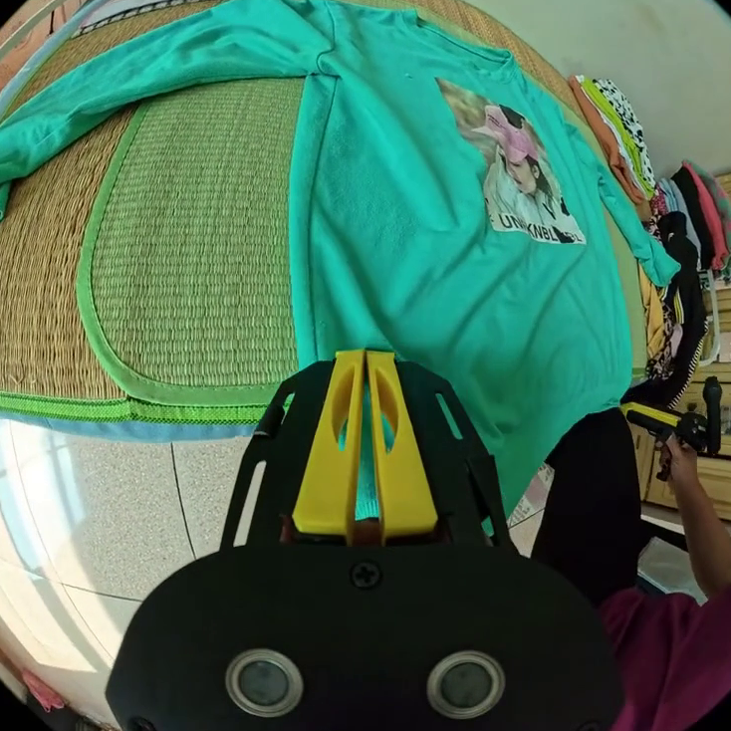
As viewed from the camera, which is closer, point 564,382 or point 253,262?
point 253,262

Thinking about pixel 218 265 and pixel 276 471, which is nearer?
pixel 276 471

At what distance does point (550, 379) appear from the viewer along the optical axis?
0.300 meters

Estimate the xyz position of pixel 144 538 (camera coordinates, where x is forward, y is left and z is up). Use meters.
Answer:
(0.585, 0.665, -0.522)

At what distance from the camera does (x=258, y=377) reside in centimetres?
18.5

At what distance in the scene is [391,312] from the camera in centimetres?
22.0

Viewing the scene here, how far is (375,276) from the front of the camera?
0.709 feet

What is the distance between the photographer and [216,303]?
0.175m

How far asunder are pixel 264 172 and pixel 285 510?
0.238 meters

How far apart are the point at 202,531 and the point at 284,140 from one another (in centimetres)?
92.4

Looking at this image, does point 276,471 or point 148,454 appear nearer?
point 276,471

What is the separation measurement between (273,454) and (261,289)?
0.472 ft

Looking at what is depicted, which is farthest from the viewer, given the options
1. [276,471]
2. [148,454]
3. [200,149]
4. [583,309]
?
[148,454]

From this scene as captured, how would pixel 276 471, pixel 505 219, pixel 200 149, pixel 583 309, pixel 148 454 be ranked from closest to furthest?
pixel 276 471
pixel 200 149
pixel 505 219
pixel 583 309
pixel 148 454

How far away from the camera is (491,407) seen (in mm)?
259

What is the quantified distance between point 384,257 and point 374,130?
0.452 ft

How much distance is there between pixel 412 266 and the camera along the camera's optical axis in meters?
0.229

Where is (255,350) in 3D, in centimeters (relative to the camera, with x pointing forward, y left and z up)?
(18.4, 7.6, 1.1)

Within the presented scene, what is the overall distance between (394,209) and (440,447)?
8.62 inches

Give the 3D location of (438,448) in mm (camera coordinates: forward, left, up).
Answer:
(80, -22, -25)

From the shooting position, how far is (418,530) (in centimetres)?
6.1

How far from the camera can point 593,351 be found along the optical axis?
35.0 centimetres

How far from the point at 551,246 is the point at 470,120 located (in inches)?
8.30
